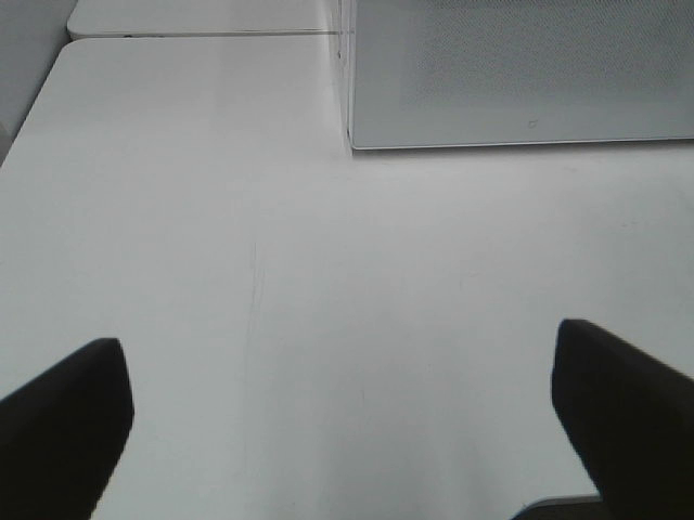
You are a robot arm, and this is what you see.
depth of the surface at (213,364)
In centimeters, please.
40.3 centimeters.
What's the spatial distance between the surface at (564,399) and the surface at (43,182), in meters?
0.541 meters.
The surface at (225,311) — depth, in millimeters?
433 millimeters.
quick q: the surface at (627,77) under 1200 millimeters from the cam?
Yes.
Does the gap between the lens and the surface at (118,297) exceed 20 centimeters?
Yes.
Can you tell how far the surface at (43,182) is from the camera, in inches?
20.8 inches.
